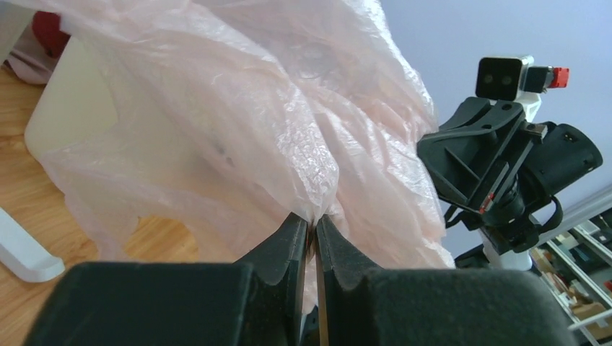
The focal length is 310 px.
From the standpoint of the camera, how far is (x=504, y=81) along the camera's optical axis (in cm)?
29.8

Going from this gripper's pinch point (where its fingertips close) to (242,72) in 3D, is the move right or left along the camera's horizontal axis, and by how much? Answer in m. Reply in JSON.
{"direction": "left", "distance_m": 0.032}

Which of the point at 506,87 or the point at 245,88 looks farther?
the point at 506,87

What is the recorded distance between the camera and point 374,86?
186 mm

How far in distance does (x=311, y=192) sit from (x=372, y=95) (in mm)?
86

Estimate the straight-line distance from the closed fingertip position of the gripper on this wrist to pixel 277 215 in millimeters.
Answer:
16

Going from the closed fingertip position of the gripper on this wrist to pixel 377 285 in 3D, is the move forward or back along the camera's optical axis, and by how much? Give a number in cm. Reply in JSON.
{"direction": "back", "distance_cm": 11.6}

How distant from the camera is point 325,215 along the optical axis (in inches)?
5.19

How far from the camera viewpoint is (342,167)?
0.492 feet

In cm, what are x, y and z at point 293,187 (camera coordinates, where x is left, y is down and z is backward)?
(0.8, 0.5, -13.2)

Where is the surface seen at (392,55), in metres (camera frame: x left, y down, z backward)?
(-0.048, -0.071, -0.182)

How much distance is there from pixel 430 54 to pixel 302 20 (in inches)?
23.81

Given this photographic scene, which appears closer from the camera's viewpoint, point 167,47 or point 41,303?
point 167,47

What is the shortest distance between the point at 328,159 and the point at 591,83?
0.801 meters

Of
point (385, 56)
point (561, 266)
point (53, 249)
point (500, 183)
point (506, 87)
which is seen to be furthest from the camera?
point (561, 266)

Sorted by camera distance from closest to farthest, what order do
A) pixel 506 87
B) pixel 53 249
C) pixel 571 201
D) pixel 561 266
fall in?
pixel 506 87
pixel 53 249
pixel 571 201
pixel 561 266

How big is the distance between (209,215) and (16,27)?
11.33 inches

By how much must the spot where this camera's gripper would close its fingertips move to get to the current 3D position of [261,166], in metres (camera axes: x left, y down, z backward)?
(0.021, -0.023, 0.012)

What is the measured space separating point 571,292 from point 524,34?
14.211 feet

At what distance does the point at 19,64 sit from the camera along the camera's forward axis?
48.7 cm

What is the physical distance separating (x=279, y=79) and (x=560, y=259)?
5.369m

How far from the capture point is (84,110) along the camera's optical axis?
38.7 centimetres

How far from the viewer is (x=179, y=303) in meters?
0.032

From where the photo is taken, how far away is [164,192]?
0.549 ft

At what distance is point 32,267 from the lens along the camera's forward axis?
0.343 metres

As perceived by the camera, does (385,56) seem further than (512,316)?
Yes

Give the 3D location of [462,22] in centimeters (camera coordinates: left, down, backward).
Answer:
(-32.0, -32.5, -65.1)
